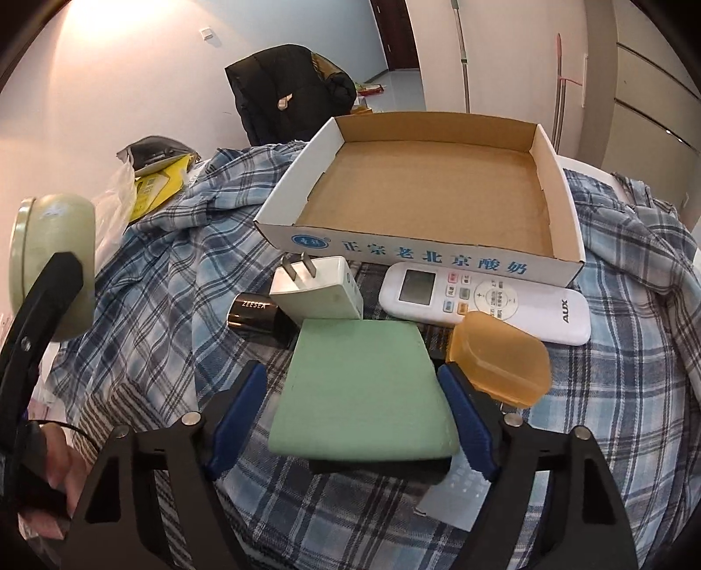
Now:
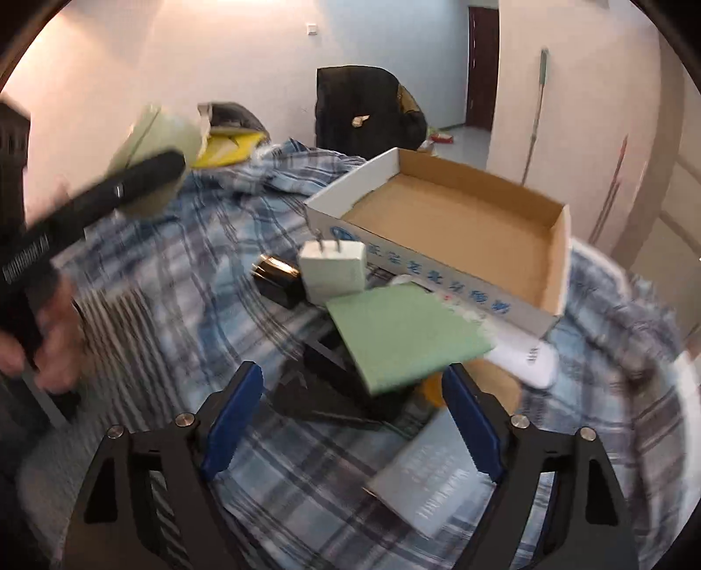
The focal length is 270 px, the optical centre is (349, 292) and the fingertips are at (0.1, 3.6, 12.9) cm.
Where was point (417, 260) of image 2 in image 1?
[405, 245]
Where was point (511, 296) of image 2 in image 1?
[525, 254]
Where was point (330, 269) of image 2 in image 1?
[311, 299]
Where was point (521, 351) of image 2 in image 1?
[552, 310]
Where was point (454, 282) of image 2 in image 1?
[456, 257]
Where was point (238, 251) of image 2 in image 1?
[205, 300]
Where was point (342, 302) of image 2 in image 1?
[340, 335]
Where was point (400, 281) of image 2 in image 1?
[395, 274]
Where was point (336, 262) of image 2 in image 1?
[315, 292]
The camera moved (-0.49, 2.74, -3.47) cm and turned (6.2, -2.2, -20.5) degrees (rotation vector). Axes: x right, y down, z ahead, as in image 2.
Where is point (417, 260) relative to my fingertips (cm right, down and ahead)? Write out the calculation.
Same point in image 1: (405, 245)
Lens distortion: small
Without the rotation = (405, 245) rotated by (-6.2, 2.2, 20.5) degrees = (423, 298)
Parallax in y = 298 - 260 = 38 px
Pixels from centre = 298 - 292 = 6 px
Depth = (focal length * move down - pixels from centre * move ahead) / parallax = (270 * 2.74 - 6 * (-3.47)) / 38 = (739.8 - (-20.82)) / 38 = 760.62 / 38 = 20.0 cm
Right of the camera = (x - centre x) * depth / focal length = (417 - 349) * 20.0 / 270 = 5.0 cm
Down from the camera = (y - centre y) * depth / focal length = (260 - 292) * 20.0 / 270 = -2.4 cm
From the fingertips = (right, down, depth) - fingertips = (5.0, -2.4, 20.0) - (0.1, 3.6, 12.9) = (4.9, -6.0, 7.1) cm
Between the fingers? no
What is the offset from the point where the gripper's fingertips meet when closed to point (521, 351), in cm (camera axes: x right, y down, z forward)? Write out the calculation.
Same point in image 1: (552, 310)
Lens distortion: too large to triangulate
Depth: about 15.8 cm
Right of the camera: about 12.0 cm
Down from the camera: about 4.1 cm
From the fingertips = (right, down, depth) - fingertips = (12.0, 4.1, 15.8) - (0.1, 3.6, 12.9) = (11.9, 0.5, 2.9) cm
Between the fingers? no
